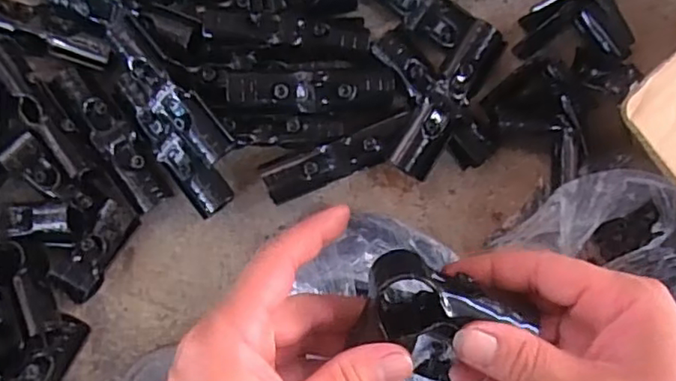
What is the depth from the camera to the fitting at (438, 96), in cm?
48.8
